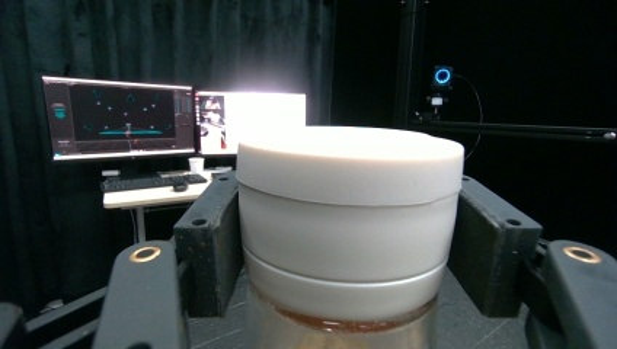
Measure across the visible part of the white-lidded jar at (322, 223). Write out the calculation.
Actual size ≈ 4.8 cm
Opposite edges: (242, 223), (453, 223)
Size in pixels = 453 - 242 = 211 px
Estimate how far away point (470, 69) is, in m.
1.10
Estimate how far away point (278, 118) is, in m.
1.68
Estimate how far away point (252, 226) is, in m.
0.07
